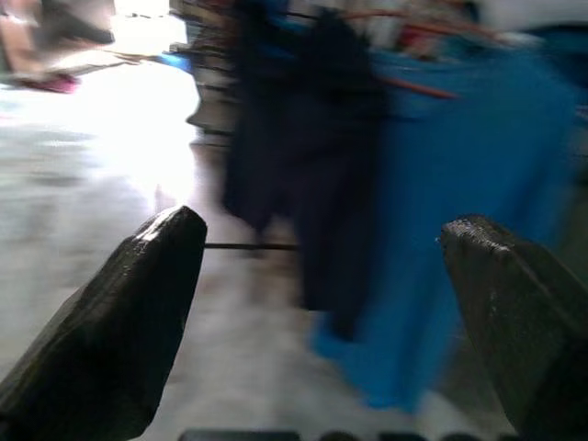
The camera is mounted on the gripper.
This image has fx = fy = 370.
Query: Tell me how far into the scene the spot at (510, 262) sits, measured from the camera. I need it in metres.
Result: Roughly 0.072 m.
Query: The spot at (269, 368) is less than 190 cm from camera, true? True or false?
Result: true
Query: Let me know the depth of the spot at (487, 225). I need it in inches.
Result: The depth is 3.6 in.
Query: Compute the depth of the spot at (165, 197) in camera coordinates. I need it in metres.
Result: 1.321 m.
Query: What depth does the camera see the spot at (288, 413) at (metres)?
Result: That's 0.788 m.
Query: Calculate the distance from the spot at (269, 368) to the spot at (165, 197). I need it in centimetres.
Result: ~74.2 cm
